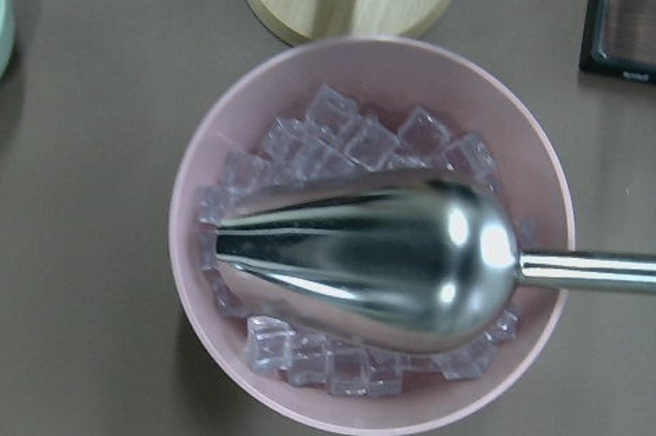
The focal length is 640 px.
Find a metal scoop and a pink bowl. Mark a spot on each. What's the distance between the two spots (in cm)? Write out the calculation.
Metal scoop: at (395, 260), depth ~ 29.9 cm
Pink bowl: at (395, 76), depth ~ 34.4 cm
Offset across the image ~ 10.2 cm
Depth offset = 34.4 - 29.9 = 4.5 cm
Total distance = sqrt(offset across the image**2 + depth offset**2) = sqrt(10.2**2 + 4.5**2) = 11.1 cm
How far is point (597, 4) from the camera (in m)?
0.416
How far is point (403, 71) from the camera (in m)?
0.339
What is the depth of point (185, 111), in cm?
41.9
